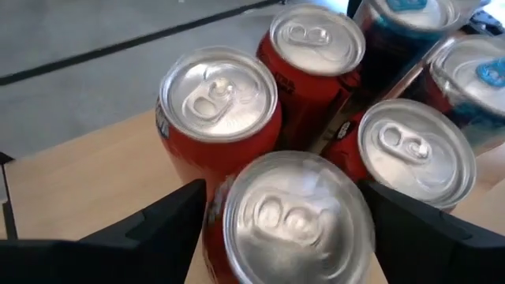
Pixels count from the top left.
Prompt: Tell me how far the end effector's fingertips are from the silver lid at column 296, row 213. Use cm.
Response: approx. 2.7 centimeters

